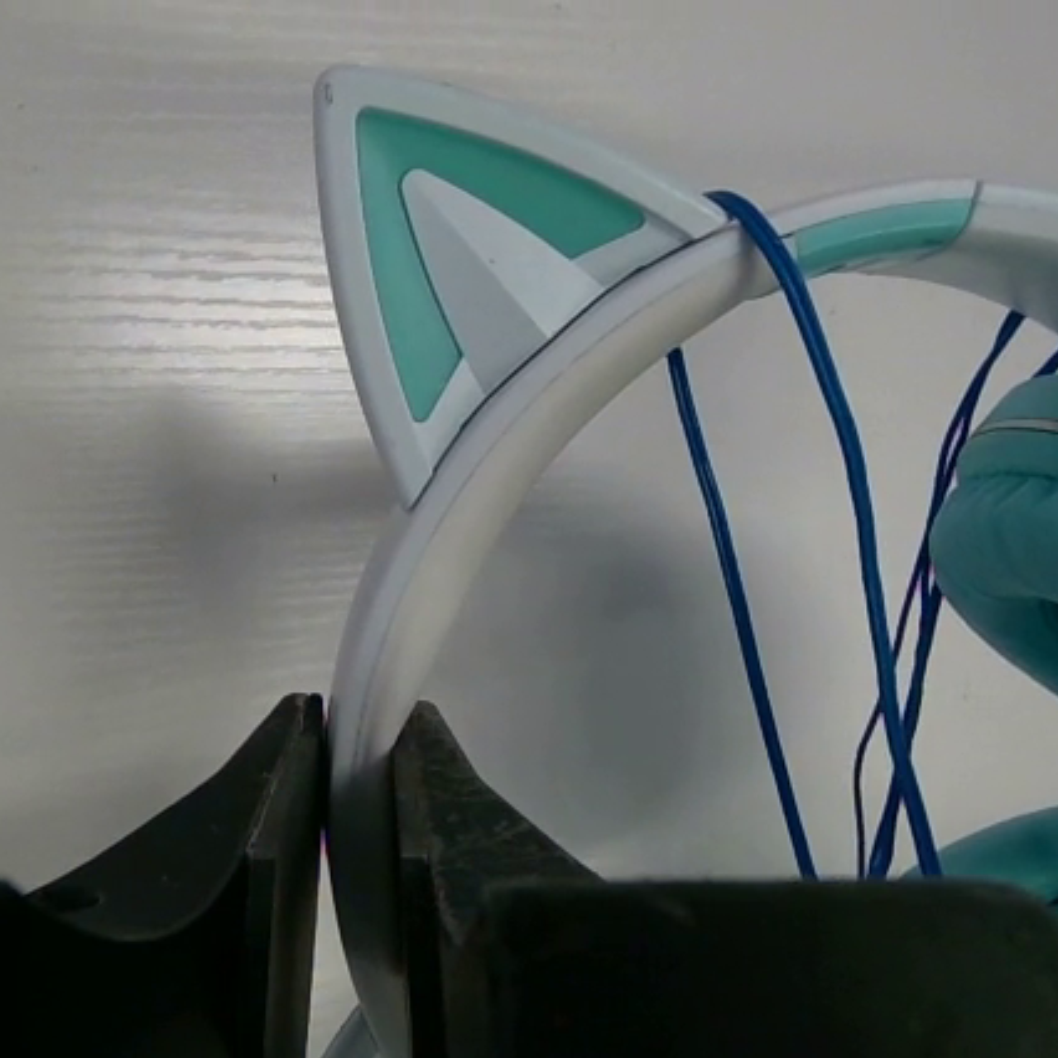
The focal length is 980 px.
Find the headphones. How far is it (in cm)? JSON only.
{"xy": [515, 266], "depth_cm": 11.3}
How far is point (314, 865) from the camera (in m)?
0.125
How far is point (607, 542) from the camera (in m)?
0.240
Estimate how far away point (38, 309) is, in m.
0.192
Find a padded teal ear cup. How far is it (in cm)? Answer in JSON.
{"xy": [1049, 527], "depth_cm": 13.3}
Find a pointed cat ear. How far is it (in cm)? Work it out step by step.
Location: (480, 224)
Edge pixels: (319, 86), (548, 341)
Span in pixels = sqrt((548 - 319)**2 + (341 - 86)**2) = 343 px
True span ~ 3.8 cm
Distance = focal length * true span / span in pixels = 980 * 3.8 / 343 = 10.9 cm
